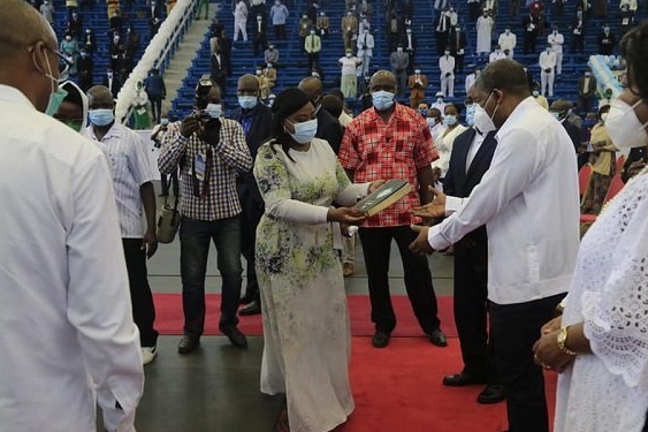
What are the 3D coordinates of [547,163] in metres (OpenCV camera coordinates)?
(0.82, -0.19, 2.46)

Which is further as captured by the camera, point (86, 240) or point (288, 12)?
point (288, 12)

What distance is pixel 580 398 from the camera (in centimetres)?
167

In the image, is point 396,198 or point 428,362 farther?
point 428,362

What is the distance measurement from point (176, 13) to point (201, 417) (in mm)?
17941

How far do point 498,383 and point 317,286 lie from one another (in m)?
1.19

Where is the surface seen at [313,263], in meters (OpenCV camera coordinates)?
(-0.05, 0.22, 3.14)

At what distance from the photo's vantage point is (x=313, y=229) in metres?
3.16

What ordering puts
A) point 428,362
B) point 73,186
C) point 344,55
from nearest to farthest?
point 73,186
point 428,362
point 344,55

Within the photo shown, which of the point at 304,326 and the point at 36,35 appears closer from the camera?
the point at 36,35

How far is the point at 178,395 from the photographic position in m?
3.67

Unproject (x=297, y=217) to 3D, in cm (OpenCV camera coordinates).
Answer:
(-12, 1, 300)

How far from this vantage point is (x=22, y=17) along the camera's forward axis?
1.56 meters

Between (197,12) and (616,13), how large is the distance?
1239 cm

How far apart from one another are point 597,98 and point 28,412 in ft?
50.8

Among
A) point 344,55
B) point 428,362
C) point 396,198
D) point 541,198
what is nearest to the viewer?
point 541,198

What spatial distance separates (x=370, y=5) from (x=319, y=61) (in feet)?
10.0

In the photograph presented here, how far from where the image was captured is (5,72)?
5.09 feet

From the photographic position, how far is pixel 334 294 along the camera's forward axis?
321 cm

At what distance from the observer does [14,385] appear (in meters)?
1.49

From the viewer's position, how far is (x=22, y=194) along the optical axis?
1451mm

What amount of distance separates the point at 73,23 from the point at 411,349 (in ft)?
56.7

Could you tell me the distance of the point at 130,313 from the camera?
5.27 ft
